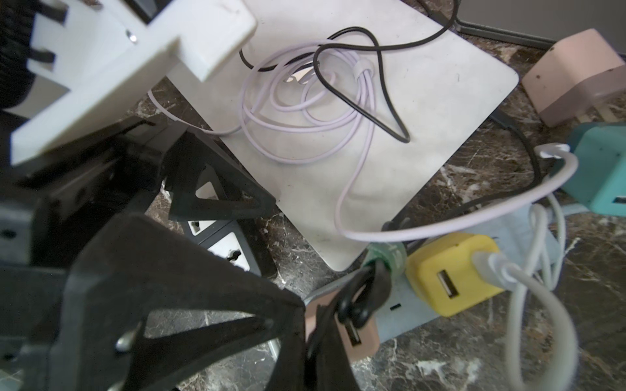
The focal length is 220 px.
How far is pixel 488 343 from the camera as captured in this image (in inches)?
6.26

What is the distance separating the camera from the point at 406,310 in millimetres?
149

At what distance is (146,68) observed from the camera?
0.076 m

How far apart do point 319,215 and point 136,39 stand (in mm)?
147

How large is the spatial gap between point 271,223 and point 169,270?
0.150 meters

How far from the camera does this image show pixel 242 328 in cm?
9.2

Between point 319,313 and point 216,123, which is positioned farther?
point 216,123

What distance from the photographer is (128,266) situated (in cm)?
5.2

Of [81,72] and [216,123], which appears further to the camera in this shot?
[216,123]

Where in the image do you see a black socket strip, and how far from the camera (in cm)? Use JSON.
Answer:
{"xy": [223, 247], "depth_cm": 18.2}

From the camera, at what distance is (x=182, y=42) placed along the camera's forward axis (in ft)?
0.251

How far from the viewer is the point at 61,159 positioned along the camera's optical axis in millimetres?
71

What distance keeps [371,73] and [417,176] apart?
94mm

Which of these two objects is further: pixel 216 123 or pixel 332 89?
pixel 216 123

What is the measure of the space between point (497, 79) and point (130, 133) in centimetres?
26.0

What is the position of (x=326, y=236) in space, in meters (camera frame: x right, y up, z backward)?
(0.013, -0.033, -0.183)

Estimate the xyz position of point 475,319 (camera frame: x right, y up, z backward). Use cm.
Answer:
(12.2, -8.7, -16.3)

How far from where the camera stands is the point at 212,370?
0.643 feet
